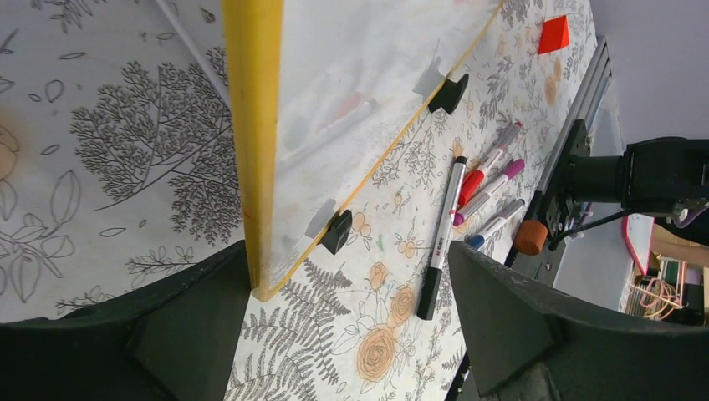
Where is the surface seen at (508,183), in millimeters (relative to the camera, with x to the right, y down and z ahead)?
(167, -23, 393)

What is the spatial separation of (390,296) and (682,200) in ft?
1.181

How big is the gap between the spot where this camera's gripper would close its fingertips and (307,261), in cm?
7.1

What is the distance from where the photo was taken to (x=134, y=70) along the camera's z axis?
0.491ft

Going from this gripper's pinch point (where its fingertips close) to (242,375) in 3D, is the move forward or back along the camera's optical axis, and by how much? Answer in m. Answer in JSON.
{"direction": "forward", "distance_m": 0.039}

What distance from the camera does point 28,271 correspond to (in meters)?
0.130

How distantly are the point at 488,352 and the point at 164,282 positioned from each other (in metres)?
0.095

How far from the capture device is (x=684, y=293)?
3.294 metres

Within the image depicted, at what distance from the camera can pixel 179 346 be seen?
0.086 m

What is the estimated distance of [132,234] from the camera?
0.498ft

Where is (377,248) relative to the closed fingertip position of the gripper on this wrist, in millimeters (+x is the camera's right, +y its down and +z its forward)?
(17, 13, 106)

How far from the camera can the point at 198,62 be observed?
6.57 inches

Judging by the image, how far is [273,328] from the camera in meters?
0.200

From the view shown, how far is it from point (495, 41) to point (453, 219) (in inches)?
7.74

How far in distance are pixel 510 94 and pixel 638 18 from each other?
15.82 inches

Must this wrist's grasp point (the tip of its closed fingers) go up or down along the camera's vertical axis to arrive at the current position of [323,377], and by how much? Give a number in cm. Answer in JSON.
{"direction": "down", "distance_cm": 9.1}

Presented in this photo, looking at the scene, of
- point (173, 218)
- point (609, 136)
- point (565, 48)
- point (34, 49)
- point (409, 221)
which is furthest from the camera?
point (609, 136)

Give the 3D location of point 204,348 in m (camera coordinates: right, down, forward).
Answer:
(-0.042, 0.040, 0.099)

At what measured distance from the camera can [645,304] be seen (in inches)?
130.18

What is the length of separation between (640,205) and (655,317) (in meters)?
3.831

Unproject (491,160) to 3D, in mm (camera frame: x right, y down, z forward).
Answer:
(129, -42, 344)

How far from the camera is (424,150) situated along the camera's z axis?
0.941 feet

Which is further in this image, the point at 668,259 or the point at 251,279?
the point at 668,259

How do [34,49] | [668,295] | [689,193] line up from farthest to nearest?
[668,295], [689,193], [34,49]

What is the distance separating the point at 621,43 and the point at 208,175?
0.749 metres

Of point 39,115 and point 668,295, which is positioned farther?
point 668,295

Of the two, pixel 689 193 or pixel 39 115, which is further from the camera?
pixel 689 193
